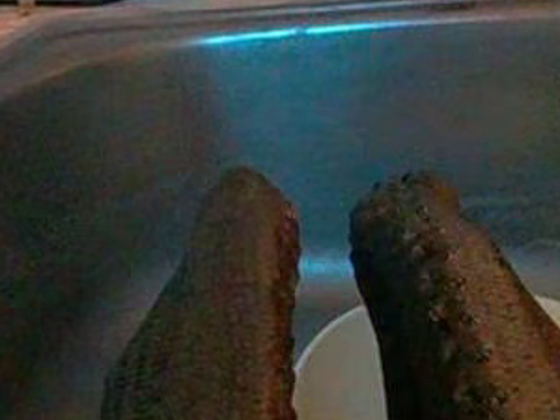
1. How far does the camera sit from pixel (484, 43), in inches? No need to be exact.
around 16 inches
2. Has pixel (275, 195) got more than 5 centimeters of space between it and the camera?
yes
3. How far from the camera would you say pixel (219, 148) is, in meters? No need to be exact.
around 0.45 meters
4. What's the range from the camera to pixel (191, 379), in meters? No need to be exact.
around 0.06 meters
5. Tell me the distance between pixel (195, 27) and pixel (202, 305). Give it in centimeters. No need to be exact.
around 39 centimeters
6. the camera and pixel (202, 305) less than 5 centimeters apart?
no
